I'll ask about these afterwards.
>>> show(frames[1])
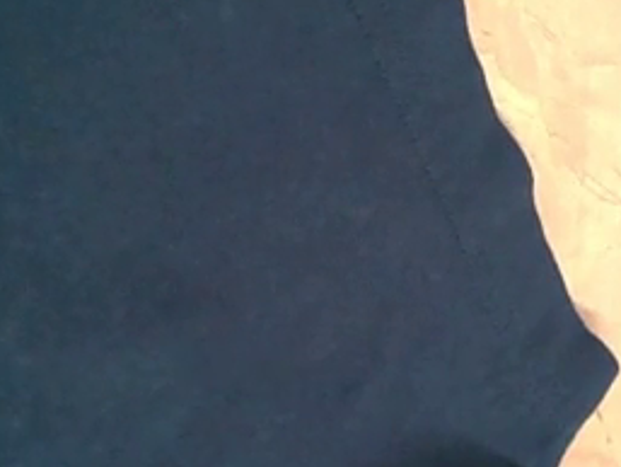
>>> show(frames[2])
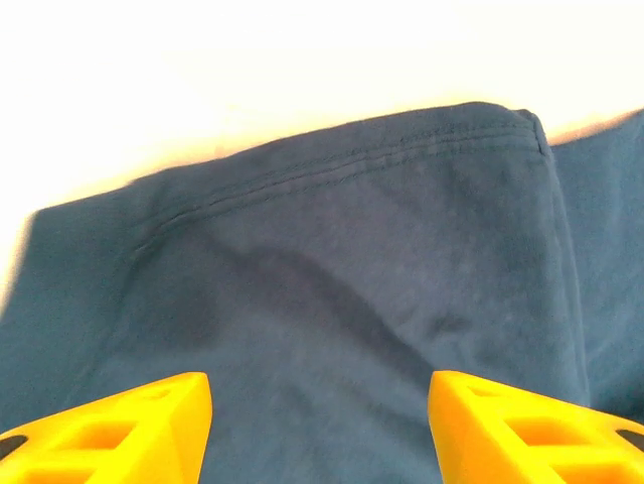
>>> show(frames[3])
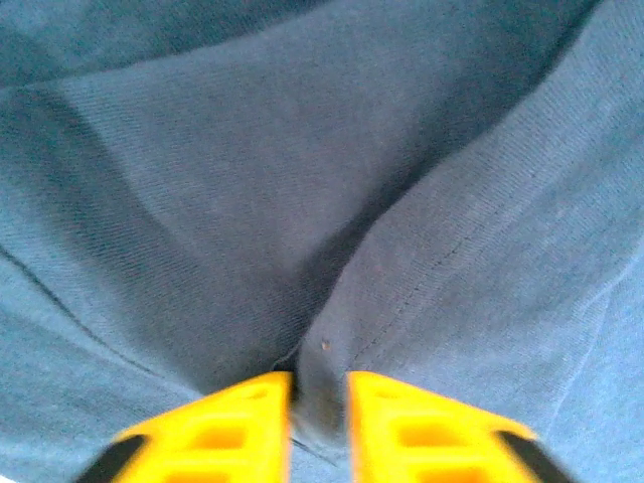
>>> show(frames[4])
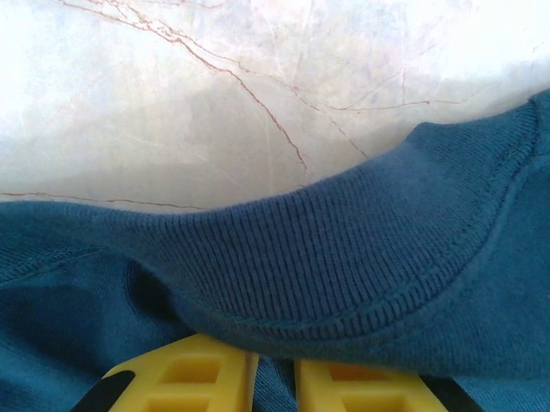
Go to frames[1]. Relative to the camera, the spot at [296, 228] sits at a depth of 19.8 centimeters.
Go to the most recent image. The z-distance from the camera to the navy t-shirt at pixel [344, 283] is 5.7 centimeters.
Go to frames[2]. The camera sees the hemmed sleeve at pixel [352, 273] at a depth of 12.9 centimeters.
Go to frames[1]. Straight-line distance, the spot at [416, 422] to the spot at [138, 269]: 7.9 centimeters.
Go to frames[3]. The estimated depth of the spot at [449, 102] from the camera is 8.3 centimeters.
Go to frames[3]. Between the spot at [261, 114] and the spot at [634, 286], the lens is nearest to the spot at [261, 114].
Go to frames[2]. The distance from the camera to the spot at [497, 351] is 15.1 centimeters.
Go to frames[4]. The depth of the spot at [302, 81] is 7.8 centimeters.
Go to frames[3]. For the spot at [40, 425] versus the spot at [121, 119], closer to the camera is the spot at [121, 119].
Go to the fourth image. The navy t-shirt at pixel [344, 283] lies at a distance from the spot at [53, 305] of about 6.8 centimeters.
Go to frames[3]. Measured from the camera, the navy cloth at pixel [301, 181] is 8.7 centimeters away.
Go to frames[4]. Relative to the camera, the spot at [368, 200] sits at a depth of 6.4 centimeters.
